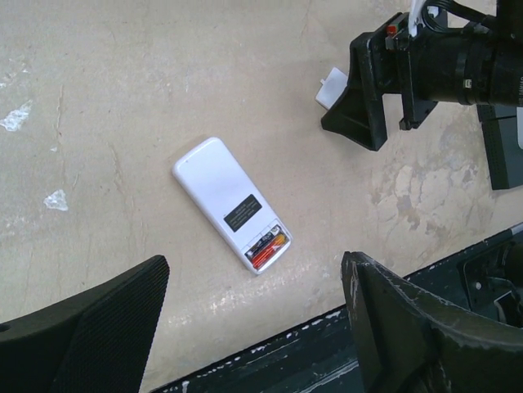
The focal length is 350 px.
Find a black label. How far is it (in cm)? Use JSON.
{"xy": [245, 210], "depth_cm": 33.2}
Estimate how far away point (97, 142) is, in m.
0.296
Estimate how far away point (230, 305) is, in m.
0.341
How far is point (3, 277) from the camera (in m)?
0.265
